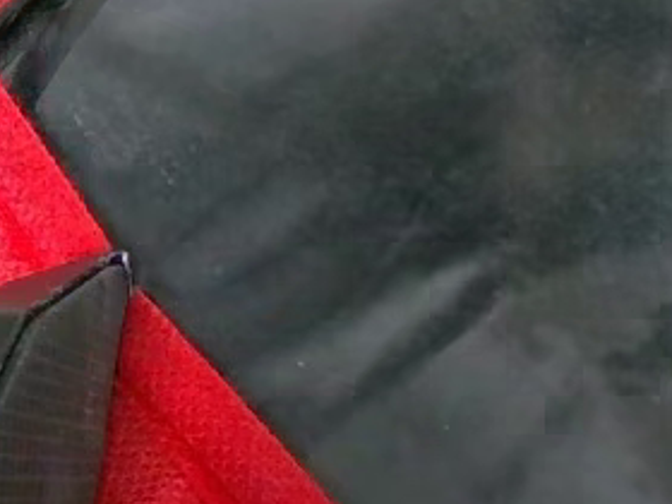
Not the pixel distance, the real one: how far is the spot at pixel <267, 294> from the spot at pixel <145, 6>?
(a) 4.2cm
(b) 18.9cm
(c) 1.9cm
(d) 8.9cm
a
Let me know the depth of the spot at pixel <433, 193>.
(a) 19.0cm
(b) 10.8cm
b
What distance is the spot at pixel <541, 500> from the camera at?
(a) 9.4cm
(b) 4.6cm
a
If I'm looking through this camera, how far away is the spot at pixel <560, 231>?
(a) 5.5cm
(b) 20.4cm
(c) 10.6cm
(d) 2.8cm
c
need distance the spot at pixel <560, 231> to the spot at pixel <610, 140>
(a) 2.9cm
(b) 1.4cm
b
